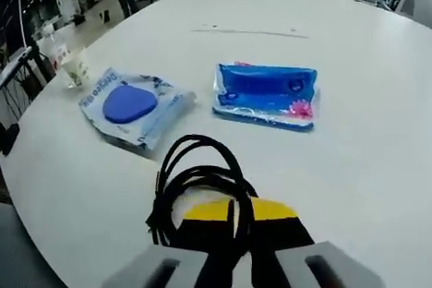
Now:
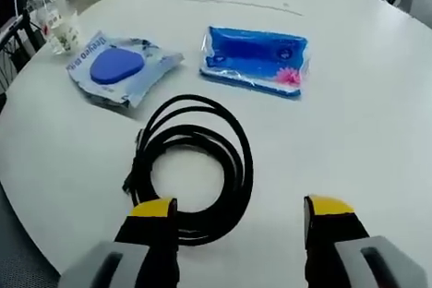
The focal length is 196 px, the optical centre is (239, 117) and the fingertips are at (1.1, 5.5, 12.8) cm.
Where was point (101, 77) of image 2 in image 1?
[114, 116]
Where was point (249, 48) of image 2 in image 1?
[261, 83]
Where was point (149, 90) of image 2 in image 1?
[164, 131]
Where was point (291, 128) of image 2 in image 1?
[307, 164]
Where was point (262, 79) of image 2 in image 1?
[276, 115]
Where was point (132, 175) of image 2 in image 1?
[153, 216]
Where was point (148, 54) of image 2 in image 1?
[160, 93]
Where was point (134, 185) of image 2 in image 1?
[155, 224]
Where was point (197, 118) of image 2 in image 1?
[213, 158]
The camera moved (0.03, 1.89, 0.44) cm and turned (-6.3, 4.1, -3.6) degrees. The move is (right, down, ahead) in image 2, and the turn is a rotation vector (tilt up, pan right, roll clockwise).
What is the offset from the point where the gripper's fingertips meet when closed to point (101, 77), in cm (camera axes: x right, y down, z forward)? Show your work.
Match in image 1: (114, 116)
Lens distortion: too large to triangulate
Depth: about 22.8 cm
Right of the camera: about -20.1 cm
Down from the camera: about -5.8 cm
Offset = (right, down, depth) - fingertips = (-20.1, -5.8, 22.8) - (1.1, 5.5, 12.8) = (-21.2, -11.3, 10.0) cm
Between the fingers? no
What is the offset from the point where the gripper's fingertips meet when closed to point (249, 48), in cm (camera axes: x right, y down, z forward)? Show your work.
Match in image 1: (261, 83)
Lens distortion: too large to triangulate
Depth: about 24.5 cm
Right of the camera: about 1.3 cm
Down from the camera: about -9.0 cm
Offset = (right, down, depth) - fingertips = (1.3, -9.0, 24.5) - (1.1, 5.5, 12.8) = (0.2, -14.5, 11.7) cm
Between the fingers? no
